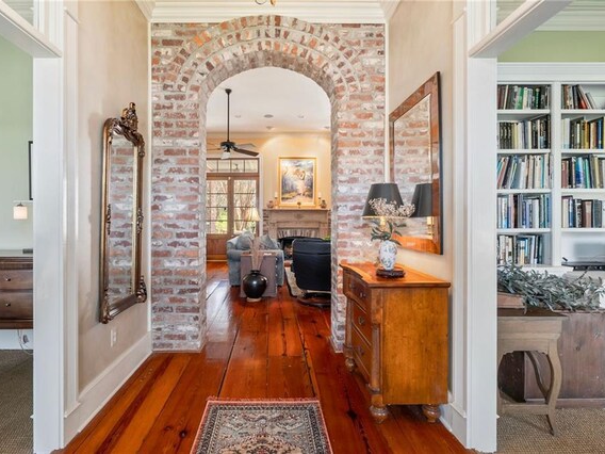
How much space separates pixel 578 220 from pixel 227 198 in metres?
7.83

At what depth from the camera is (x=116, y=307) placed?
7.86 feet

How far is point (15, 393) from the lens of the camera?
2.35 meters

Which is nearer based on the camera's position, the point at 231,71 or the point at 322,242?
the point at 231,71

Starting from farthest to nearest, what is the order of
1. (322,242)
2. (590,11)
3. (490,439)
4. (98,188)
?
(322,242), (590,11), (98,188), (490,439)

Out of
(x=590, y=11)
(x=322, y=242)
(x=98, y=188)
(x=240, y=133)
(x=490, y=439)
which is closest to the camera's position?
(x=490, y=439)

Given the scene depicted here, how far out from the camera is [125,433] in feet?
6.30

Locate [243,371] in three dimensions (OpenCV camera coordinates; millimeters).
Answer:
(-486, 1187, 2704)

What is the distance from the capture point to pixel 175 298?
10.1 feet

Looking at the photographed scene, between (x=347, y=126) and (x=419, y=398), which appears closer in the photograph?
(x=419, y=398)

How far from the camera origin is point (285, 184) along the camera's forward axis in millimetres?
9200

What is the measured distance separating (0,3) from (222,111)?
237 inches

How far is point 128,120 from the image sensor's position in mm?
2499

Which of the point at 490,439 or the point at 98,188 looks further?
the point at 98,188

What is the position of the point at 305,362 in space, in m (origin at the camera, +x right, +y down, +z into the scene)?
(0.02, 1.19, 2.88)

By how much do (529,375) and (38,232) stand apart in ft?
10.3

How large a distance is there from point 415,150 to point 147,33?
2650 millimetres

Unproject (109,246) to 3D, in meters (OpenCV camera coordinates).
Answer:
(-1.37, 0.14, 2.32)

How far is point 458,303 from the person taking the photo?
1.95 meters

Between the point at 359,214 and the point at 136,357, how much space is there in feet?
7.60

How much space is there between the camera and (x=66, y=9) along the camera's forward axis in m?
1.83

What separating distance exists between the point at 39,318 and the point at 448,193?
8.13 feet

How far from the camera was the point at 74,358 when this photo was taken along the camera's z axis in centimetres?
189
